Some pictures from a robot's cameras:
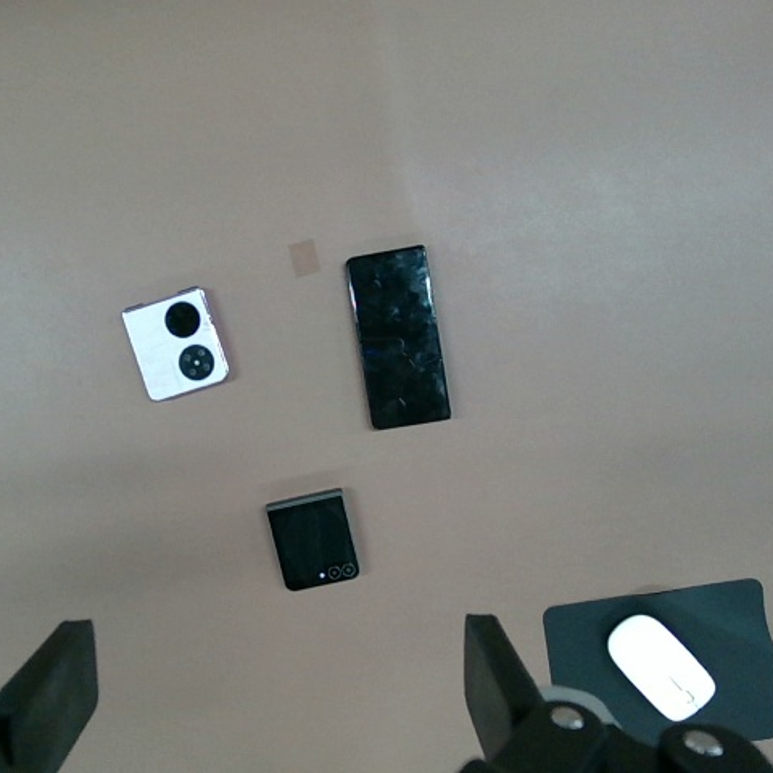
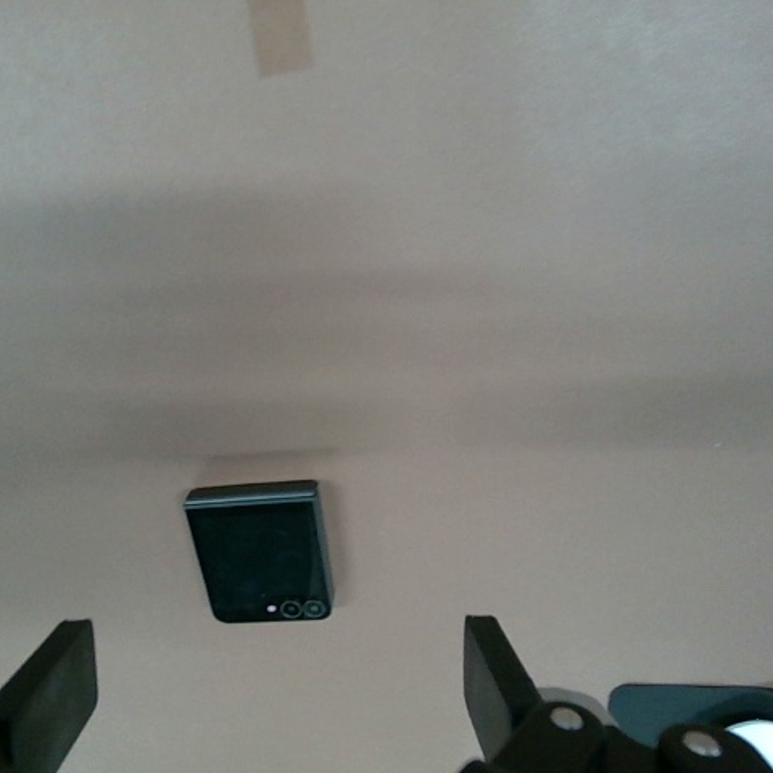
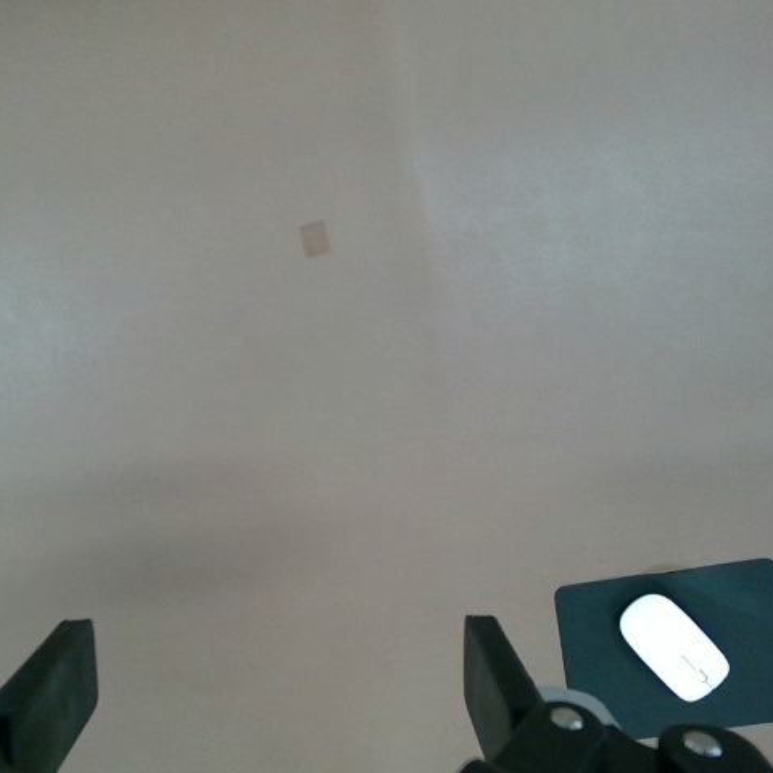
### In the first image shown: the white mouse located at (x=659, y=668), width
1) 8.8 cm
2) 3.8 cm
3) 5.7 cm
3) 5.7 cm

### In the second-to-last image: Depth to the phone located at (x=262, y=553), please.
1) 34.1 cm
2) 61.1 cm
1) 34.1 cm

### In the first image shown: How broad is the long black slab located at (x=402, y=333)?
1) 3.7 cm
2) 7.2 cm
2) 7.2 cm

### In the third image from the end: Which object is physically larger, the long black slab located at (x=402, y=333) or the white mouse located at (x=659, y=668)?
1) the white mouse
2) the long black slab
2) the long black slab

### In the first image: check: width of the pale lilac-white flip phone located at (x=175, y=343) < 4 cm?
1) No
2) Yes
1) No

